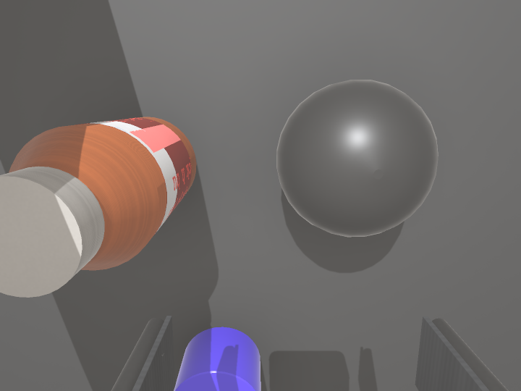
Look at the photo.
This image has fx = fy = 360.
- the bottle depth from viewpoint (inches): 3.6
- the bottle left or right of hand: left
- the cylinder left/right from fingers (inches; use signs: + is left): 1.2
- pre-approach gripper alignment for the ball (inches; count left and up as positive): [-0.9, 1.9]
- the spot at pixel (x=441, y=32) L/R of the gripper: right
